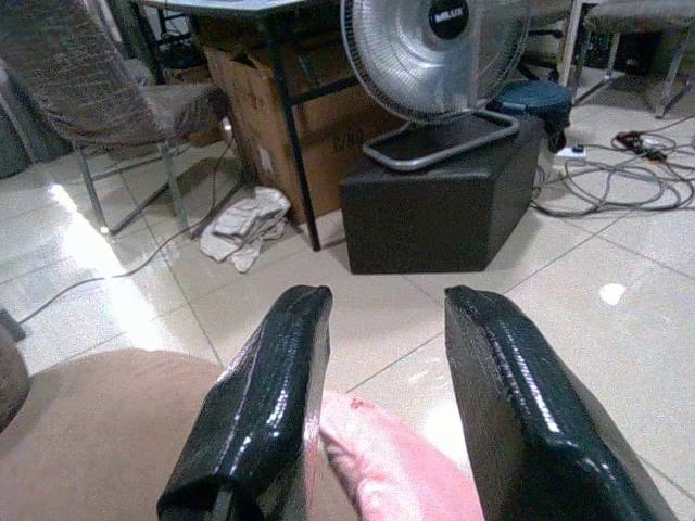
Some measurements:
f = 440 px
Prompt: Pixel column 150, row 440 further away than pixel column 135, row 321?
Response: Nope

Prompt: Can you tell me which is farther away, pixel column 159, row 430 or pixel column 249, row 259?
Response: Of pixel column 159, row 430 and pixel column 249, row 259, the more distant from the viewpoint is pixel column 249, row 259.

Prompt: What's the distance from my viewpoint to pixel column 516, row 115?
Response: Pixel column 516, row 115 appears at a camera distance of 124.9 cm.

